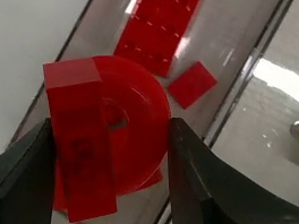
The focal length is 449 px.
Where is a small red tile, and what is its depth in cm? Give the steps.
Pixel: (192, 84)
Edge pixels: (175, 99), (208, 71)
Size in the image = sqrt((208 - 175)^2 + (99 - 71)^2) = 43 px
True size ≈ 2.4 cm
Depth = focal length * true size / size in the image = 449 * 2.4 / 43 = 25.1 cm
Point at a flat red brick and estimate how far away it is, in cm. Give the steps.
Pixel: (163, 11)
Edge pixels: (137, 1), (190, 24)
Size in the image = sqrt((190 - 137)^2 + (24 - 1)^2) = 58 px
True size ≈ 3.1 cm
Depth = focal length * true size / size in the image = 449 * 3.1 / 58 = 24.0 cm
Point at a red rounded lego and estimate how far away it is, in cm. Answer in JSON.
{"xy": [105, 135], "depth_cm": 13.7}
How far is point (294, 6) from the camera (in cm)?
24.5
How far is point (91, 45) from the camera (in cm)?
26.6
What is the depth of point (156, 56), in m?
0.238
